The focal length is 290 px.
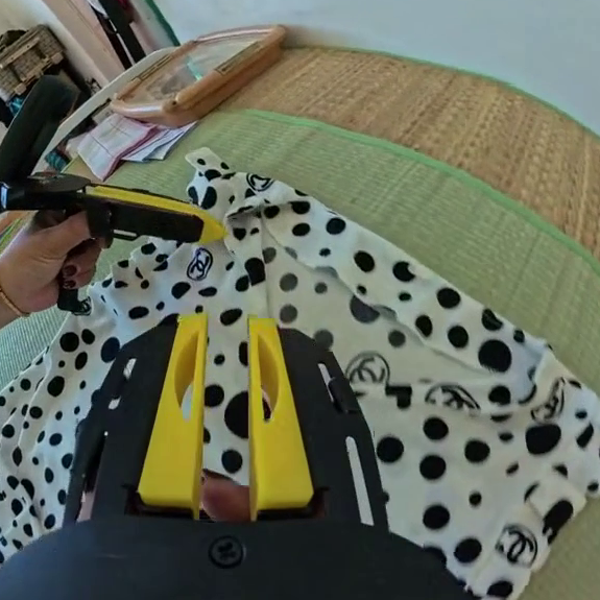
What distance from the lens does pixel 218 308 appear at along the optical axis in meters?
0.25

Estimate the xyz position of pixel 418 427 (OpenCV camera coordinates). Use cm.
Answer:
(8.0, 7.9, 17.3)

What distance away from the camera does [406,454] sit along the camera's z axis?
0.17m

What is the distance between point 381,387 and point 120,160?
55.7cm

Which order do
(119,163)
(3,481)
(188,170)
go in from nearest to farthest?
(3,481) → (188,170) → (119,163)

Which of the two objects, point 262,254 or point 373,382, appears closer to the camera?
point 373,382

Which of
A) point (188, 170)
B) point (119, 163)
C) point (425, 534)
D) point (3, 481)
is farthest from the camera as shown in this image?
point (119, 163)

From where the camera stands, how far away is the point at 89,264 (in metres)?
0.20

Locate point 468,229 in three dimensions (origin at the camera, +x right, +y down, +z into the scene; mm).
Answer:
(149, -62, 236)

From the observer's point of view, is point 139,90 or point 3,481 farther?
point 139,90

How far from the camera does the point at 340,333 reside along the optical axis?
218mm

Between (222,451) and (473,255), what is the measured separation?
0.822 ft

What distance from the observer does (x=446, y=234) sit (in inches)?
9.36

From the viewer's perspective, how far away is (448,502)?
0.15 m

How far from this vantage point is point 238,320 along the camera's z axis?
0.24m

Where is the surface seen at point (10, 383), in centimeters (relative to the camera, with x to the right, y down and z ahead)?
(-36.5, 10.3, 23.7)

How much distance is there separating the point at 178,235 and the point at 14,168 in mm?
145

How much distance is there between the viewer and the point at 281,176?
1.011 feet

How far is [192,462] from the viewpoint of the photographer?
58 millimetres

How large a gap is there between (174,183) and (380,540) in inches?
16.40

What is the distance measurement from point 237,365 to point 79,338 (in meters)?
0.20

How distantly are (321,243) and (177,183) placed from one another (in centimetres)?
23.4

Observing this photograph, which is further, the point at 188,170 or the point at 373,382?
the point at 188,170
